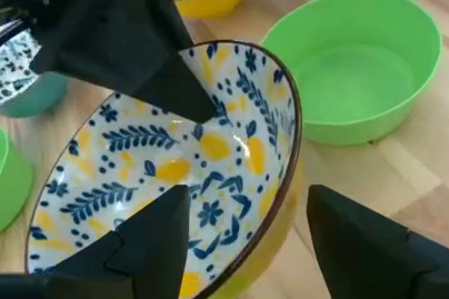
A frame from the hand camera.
Input: Starting from the middle of the photo, should the arm slide right or left to touch the plain green bowl at (x=357, y=42)? Return JSON.
Output: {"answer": "right"}
Input: To slide the plain green bowl at (x=357, y=42) toward the centre of the photo, which side of it should you push on, left or right? Return JSON.
Output: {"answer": "right"}
